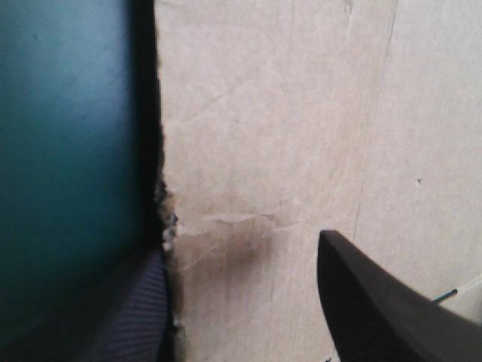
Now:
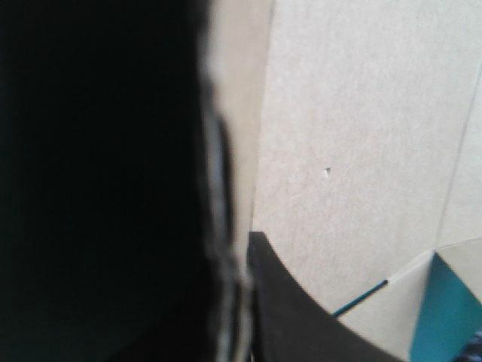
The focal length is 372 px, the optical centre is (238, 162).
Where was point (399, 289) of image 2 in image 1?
[466, 300]
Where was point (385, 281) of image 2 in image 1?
[455, 290]
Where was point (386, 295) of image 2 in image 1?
[454, 303]
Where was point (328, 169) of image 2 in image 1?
[419, 180]
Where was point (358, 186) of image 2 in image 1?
[442, 198]
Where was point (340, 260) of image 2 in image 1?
[421, 264]
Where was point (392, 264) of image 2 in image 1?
[463, 274]
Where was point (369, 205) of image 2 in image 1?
[449, 216]
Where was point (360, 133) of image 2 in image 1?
[448, 150]
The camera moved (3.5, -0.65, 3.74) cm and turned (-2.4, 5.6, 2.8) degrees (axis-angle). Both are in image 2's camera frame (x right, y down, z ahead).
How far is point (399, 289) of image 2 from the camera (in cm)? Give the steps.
Same point in image 1: (466, 300)
Lens distortion: small
Without the rotation = (466, 300) rotated by (2.4, -5.6, -2.8) degrees = (422, 266)
Shift in x = 422 - 399 = 23 px
Pixels from centre = 422 - 238 = 184 px
Depth = (focal length · move right - pixels from centre · move ahead) / shift = (372 · 3.5 - 184 · 3.74) / 23 = (1302 - 688.16) / 23 = 613.84 / 23 = 26.7 cm
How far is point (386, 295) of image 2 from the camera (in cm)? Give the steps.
Same point in image 1: (454, 303)
Lens distortion: small
Without the rotation = (454, 303) rotated by (2.4, -5.6, -2.8) degrees = (411, 270)
Shift in x = 411 - 386 = 25 px
Pixels from centre = 411 - 238 = 173 px
Depth = (focal length · move right - pixels from centre · move ahead) / shift = (372 · 3.5 - 173 · 3.74) / 25 = (1302 - 647.02) / 25 = 654.98 / 25 = 26.2 cm
